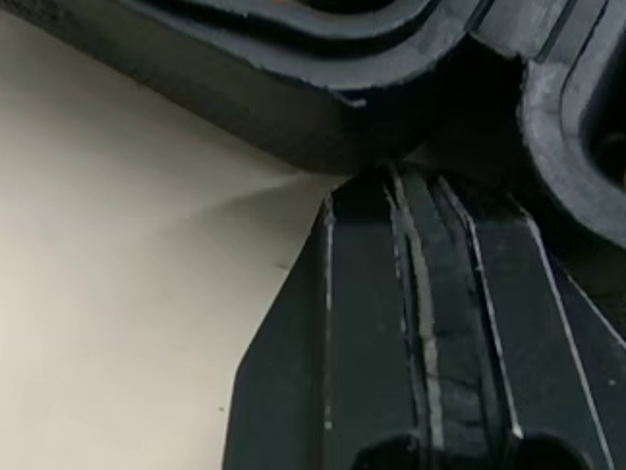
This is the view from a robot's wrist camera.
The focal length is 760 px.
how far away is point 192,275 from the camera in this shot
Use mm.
The depth is 100 mm.
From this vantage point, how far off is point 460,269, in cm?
6.5 cm, roughly.
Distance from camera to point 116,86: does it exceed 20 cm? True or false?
false
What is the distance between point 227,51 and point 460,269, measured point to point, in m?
I'd say 0.032 m.
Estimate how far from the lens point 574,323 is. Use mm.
That's 61 mm.
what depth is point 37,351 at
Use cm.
I'd say 9.7 cm.
